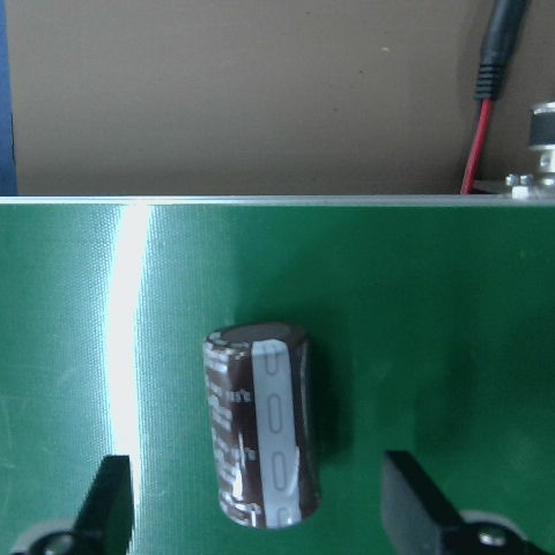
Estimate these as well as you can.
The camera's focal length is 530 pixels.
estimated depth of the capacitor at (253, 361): 5.8 inches
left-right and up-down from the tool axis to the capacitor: Left by 0.0 inches / up by 1.5 inches
